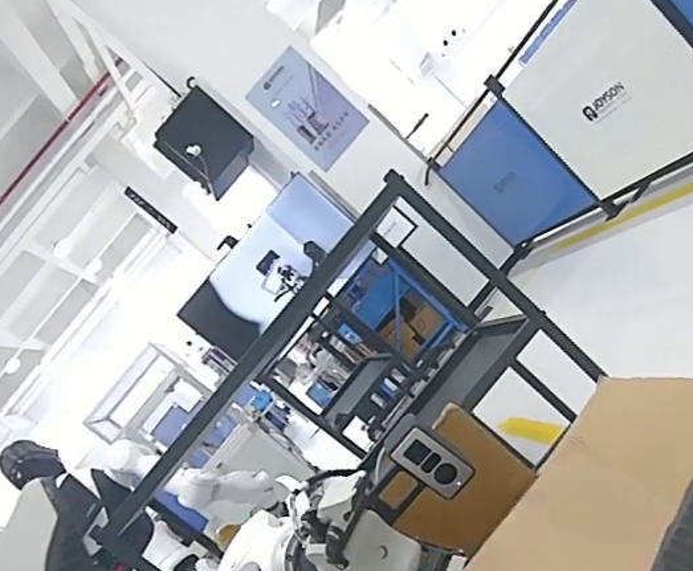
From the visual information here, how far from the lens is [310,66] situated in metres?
4.448

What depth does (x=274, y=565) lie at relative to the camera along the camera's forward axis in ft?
1.540

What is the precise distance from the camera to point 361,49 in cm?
586.9

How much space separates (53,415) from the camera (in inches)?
222.98

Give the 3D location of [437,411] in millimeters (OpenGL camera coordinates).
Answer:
(162, -250, -1177)

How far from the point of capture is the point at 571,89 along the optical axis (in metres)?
3.680

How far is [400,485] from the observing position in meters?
0.484

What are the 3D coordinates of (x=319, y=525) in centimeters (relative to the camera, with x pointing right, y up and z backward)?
(-2.1, -16.4, -40.8)

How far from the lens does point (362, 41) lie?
587.4 centimetres

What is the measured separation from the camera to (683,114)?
3186mm

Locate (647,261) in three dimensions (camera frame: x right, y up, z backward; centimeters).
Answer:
(140.0, 9.2, -297.8)

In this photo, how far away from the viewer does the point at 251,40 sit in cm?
443.3
